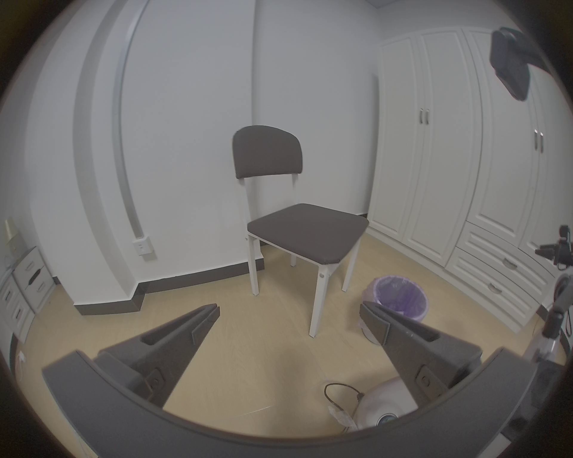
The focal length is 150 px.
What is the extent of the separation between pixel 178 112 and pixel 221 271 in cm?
85.6

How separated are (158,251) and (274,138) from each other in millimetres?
815

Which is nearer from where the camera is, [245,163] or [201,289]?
[245,163]

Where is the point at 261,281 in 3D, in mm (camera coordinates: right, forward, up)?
(-142, 872, -309)

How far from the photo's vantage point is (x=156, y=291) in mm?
737

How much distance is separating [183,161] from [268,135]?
15.72 inches

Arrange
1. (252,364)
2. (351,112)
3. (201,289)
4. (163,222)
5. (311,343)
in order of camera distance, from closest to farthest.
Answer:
(252,364)
(311,343)
(163,222)
(201,289)
(351,112)

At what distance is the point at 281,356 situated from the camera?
1.626 feet

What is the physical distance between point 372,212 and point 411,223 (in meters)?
0.387

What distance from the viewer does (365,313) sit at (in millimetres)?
84

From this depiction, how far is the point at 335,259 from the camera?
0.380 m

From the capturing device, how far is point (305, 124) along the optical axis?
984mm

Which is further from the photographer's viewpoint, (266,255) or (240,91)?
(266,255)

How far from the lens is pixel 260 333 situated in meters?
0.588

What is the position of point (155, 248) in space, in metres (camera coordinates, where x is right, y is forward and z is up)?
(-0.695, 0.674, -0.106)

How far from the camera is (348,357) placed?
47.2 cm

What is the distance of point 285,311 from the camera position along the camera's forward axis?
0.695m

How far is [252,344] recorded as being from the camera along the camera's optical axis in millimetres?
537

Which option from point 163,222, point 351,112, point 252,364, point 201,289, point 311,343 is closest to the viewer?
point 252,364

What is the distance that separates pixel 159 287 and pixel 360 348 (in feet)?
3.635

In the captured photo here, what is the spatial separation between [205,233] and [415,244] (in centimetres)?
142.9

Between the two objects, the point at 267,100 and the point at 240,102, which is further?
the point at 267,100

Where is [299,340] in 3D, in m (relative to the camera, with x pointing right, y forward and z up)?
(0.057, 0.561, -0.464)
